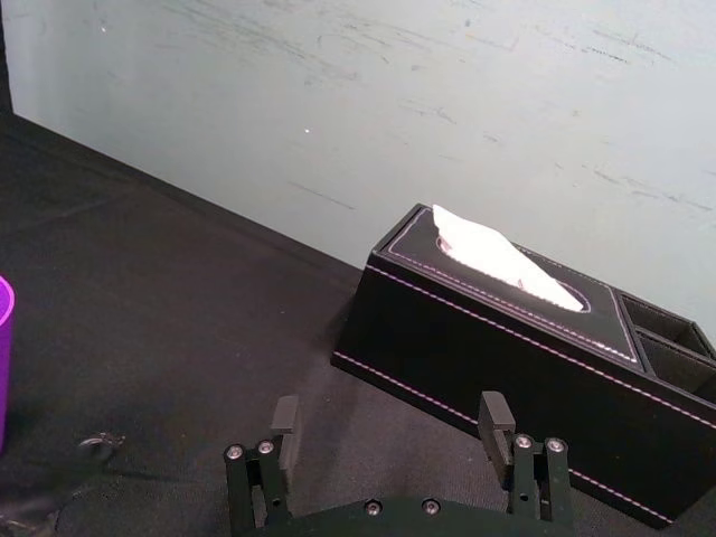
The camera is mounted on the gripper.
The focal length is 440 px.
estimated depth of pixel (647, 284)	59.9 cm
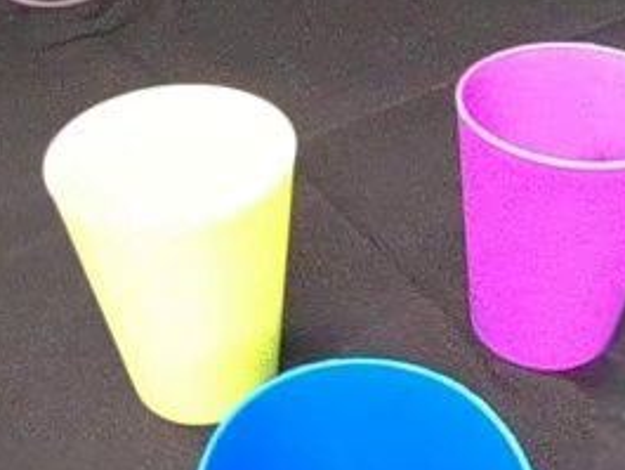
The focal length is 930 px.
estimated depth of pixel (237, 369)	25.5 cm
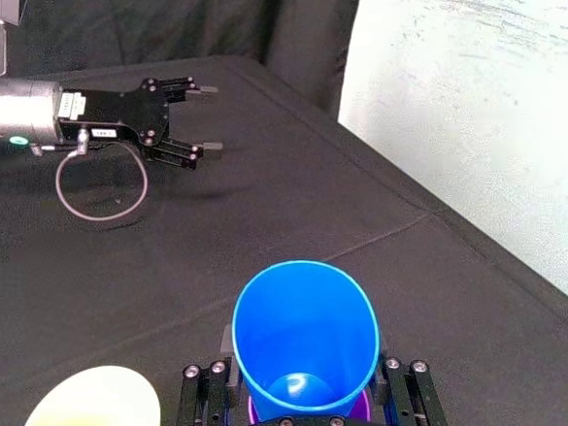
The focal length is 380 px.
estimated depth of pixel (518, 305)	36.4 cm
